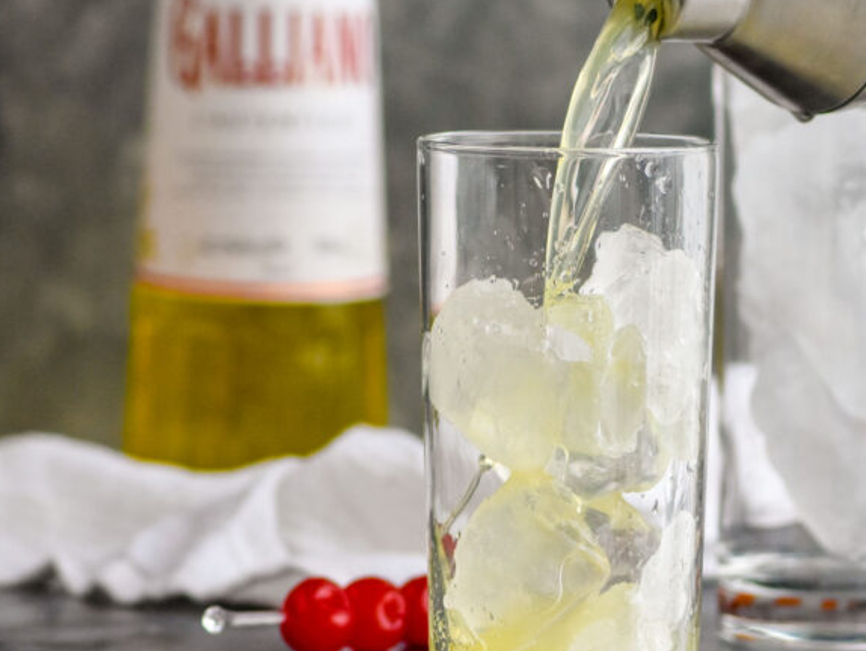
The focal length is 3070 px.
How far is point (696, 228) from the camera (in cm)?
64.7
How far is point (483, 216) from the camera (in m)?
0.64
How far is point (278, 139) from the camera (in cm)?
100.3
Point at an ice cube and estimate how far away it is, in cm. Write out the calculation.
Position in the image: (658, 323)
Opposite edges: (626, 224), (694, 447)
Span in the image = √((694 − 626)² + (447 − 224)²) = 233 px
Physical span ≈ 4.8 cm
Depth = focal length × physical span ÷ span in the image = 3070 × 4.8 ÷ 233 = 63.2 cm
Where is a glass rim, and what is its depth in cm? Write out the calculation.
Position in the image: (551, 144)
Opposite edges: (418, 141), (715, 147)
Span in the image = √((715 − 418)² + (147 − 141)²) = 297 px
Physical span ≈ 6.3 cm
Depth = focal length × physical span ÷ span in the image = 3070 × 6.3 ÷ 297 = 65.1 cm
